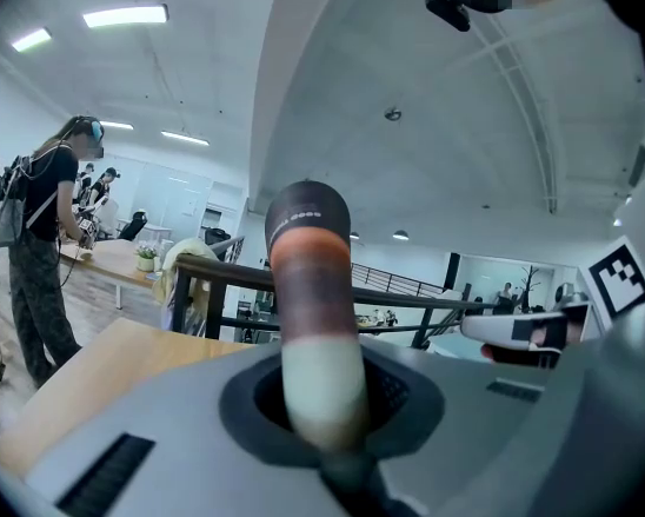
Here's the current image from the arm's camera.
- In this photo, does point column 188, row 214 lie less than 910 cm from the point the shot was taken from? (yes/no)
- Yes
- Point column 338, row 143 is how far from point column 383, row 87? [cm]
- I'd say 170.2 cm.
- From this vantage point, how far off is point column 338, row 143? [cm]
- The depth is 349.8 cm.
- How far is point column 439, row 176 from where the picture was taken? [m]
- Roughly 3.544 m.
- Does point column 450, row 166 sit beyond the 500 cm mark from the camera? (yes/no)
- No
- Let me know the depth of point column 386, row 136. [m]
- Its depth is about 2.911 m.
